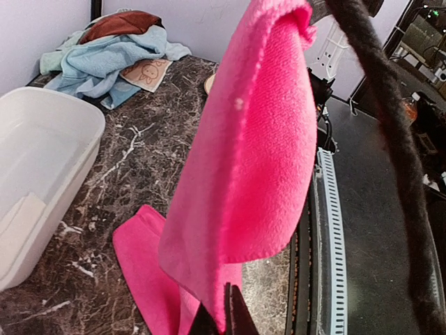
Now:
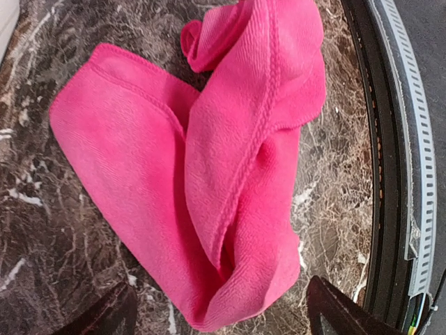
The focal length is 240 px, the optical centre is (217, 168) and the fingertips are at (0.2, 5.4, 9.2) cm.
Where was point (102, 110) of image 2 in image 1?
[142, 241]
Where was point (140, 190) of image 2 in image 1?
[154, 283]
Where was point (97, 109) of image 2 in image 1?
[139, 240]
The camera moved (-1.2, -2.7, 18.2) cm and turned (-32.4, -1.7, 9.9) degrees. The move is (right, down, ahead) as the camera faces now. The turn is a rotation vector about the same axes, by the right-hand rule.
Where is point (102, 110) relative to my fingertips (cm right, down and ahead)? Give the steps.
In image 1: (142, 241)
Lens distortion: too large to triangulate
Depth by eye ≈ 15.4 cm
Right of the camera ≈ -8.1 cm
Down from the camera ≈ -4.1 cm
Offset = (right, down, depth) - fingertips = (-8.1, -4.1, 15.4) - (0.2, 5.4, 9.2) = (-8.3, -9.5, 6.2) cm
Would the fingertips close on that exact spot? no
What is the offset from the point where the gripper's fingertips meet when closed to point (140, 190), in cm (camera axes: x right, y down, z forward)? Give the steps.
In image 1: (154, 283)
Lens distortion: too large to triangulate
Depth by eye ≈ 15.0 cm
Right of the camera ≈ -5.0 cm
Down from the camera ≈ 1.4 cm
Offset = (right, down, depth) - fingertips = (-5.0, 1.4, 15.0) - (0.2, 5.4, 9.2) = (-5.2, -4.0, 5.8) cm
Would the fingertips close on that exact spot? no
